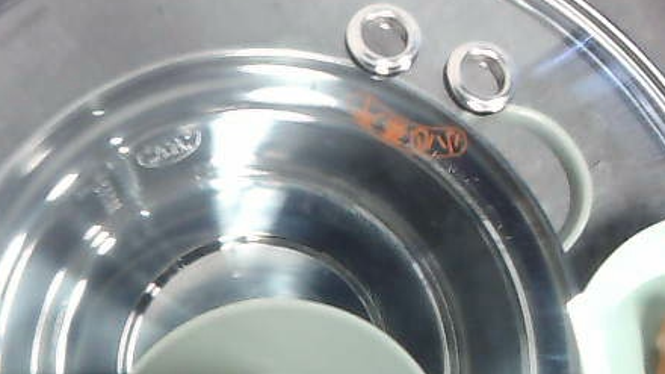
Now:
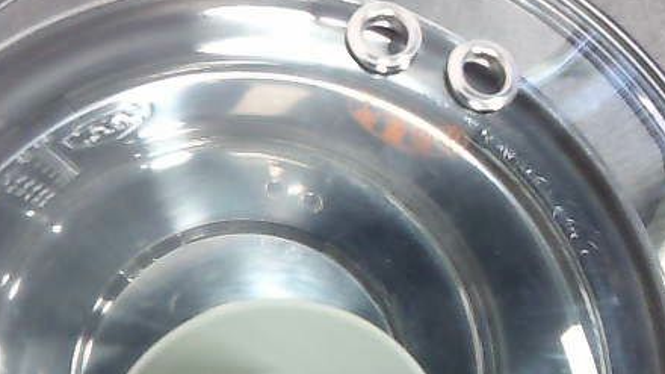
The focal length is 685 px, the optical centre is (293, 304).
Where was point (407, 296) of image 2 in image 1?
[387, 293]
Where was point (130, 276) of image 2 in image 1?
[172, 274]
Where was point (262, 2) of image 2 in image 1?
[283, 59]
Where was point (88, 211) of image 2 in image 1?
[147, 215]
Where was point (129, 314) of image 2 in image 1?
[169, 303]
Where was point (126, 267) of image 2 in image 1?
[169, 266]
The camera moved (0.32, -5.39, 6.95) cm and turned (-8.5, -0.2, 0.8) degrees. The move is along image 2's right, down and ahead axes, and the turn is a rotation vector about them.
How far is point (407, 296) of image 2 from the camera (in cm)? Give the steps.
In image 1: (387, 293)
Lens distortion: small
Without the rotation = (387, 293) rotated by (8.5, 0.2, -0.8) degrees = (390, 189)
Shift in y = 189 − 296 = -107 px
Pixels from centre = 189 − 304 = -115 px
Depth = (focal length × move down − pixels from centre × move ahead) / shift = (685 × (-5.39) − (-115) × 6.95) / (-107) = (-3692.15 − (-799.25)) / (-107) = -2892.9 / (-107) = 27.0 cm
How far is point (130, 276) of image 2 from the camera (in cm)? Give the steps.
In image 1: (172, 274)
Lens distortion: small
Without the rotation = (172, 274) rotated by (8.5, 0.2, -0.8) degrees = (171, 173)
Shift in y = 173 − 276 = -103 px
Pixels from centre = 173 − 304 = -131 px
Depth = (focal length × move down − pixels from centre × move ahead) / shift = (685 × (-5.39) − (-131) × 6.95) / (-103) = (-3692.15 − (-910.45)) / (-103) = -2781.7 / (-103) = 27.0 cm
